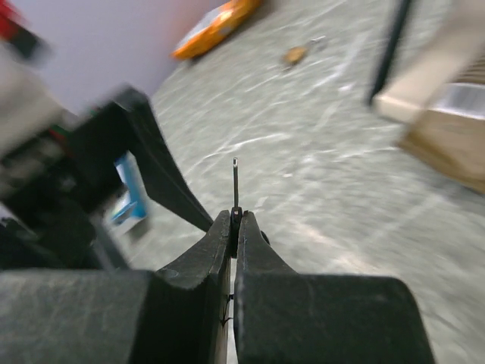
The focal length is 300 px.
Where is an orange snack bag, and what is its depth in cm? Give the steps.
Location: (221, 20)
Endpoints: (205, 15), (225, 37)
Apparent span = sqrt((225 - 205)^2 + (37 - 15)^2) = 30 px
Real span ≈ 6.7 cm
Depth = focal length * real span / apparent span = 300 * 6.7 / 30 = 67.0 cm
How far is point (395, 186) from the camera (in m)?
0.33
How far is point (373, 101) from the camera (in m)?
0.38
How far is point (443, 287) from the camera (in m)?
0.26
